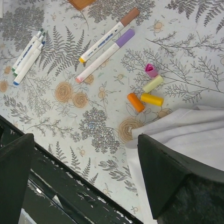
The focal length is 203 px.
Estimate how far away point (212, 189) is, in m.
0.060
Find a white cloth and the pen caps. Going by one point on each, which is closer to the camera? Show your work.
White cloth: at (223, 135), depth ≈ 22.7 cm
Pen caps: at (152, 99), depth ≈ 28.6 cm
Comparison: 22.7 < 28.6
Closer to the camera: white cloth
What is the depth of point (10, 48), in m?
0.468
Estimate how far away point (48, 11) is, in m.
0.417
